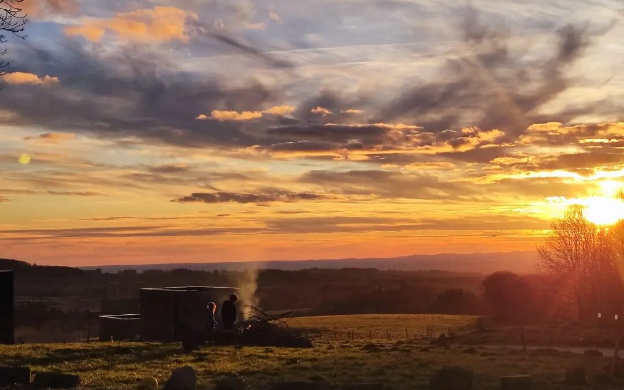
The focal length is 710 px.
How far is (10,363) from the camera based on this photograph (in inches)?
945

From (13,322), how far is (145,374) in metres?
17.3

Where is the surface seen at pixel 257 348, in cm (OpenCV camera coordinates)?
(-268, 760, 3509)

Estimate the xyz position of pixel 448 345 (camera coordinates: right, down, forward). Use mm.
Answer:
(7901, 8720, 40875)

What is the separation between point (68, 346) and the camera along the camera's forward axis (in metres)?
30.9

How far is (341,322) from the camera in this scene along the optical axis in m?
73.4

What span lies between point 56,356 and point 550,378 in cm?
1827

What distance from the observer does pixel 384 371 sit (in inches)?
1014

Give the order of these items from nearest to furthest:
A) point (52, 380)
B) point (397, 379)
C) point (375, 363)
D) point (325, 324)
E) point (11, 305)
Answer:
point (52, 380), point (397, 379), point (375, 363), point (11, 305), point (325, 324)

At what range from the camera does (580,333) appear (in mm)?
49188

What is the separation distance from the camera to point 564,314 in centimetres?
7856

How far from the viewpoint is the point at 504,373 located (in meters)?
26.4

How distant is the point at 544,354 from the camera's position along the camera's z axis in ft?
117

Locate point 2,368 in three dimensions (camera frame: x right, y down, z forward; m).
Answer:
(-8.11, 4.56, 18.53)

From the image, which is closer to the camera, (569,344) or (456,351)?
(456,351)

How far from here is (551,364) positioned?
30.5 metres

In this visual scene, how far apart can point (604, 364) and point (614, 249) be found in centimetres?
5183

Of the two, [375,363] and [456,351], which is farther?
[456,351]

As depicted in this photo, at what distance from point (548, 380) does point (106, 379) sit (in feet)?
48.6

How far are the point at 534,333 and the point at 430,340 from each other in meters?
9.16

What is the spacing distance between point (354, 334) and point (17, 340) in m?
28.0

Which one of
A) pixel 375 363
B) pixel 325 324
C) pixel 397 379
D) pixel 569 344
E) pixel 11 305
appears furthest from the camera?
pixel 325 324

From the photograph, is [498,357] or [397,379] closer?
[397,379]
